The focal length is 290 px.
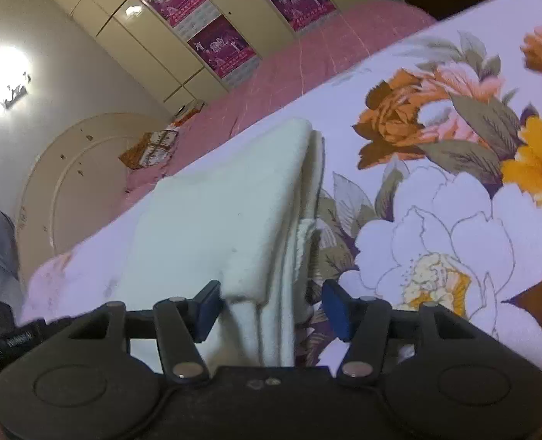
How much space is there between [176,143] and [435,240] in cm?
196.3

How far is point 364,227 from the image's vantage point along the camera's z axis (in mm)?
160

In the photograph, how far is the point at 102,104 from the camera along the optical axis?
5.959 feet

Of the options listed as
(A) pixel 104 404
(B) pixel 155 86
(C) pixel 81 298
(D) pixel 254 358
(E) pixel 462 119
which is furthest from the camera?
(B) pixel 155 86

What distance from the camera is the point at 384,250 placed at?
143 mm

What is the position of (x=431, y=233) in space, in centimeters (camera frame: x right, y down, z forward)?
(8.1, 0.7, 12.9)

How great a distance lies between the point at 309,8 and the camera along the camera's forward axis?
1.78 meters

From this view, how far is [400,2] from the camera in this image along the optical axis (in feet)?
3.41

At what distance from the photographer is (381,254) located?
143 mm

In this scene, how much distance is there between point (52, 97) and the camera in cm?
143.4

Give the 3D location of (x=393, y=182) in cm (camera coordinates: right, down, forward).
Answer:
(7.4, -2.3, 16.3)

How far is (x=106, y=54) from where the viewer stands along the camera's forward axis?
196.4 centimetres

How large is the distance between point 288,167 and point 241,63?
2.38m

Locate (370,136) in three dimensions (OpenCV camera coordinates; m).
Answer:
(0.074, -0.063, 0.200)

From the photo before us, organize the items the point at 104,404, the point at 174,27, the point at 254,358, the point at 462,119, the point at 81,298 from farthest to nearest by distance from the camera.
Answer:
the point at 174,27, the point at 81,298, the point at 462,119, the point at 254,358, the point at 104,404

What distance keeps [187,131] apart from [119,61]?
1130mm

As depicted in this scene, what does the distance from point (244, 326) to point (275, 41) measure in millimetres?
2411

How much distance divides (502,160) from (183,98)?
2676 mm

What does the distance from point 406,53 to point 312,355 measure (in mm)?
279

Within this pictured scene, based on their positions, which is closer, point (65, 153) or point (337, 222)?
point (337, 222)

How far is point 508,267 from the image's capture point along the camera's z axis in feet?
0.30

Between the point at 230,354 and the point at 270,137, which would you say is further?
the point at 270,137
